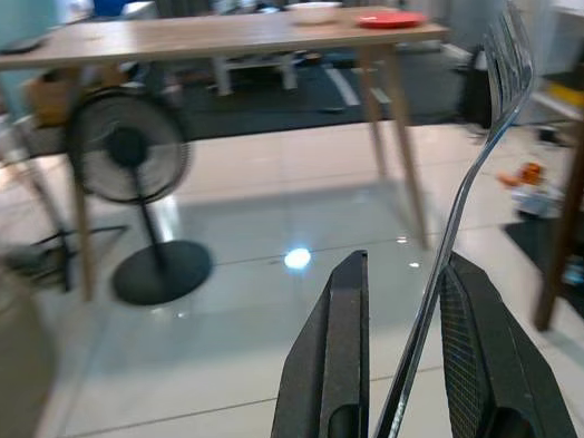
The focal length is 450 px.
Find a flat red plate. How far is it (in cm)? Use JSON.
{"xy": [391, 20], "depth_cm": 113.1}
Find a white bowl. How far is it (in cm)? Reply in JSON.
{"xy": [314, 11], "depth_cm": 121.3}
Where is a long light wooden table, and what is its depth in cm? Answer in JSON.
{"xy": [194, 40], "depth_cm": 108.4}
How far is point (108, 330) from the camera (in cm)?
115.2
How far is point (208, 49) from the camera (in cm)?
99.3
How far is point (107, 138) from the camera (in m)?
1.134
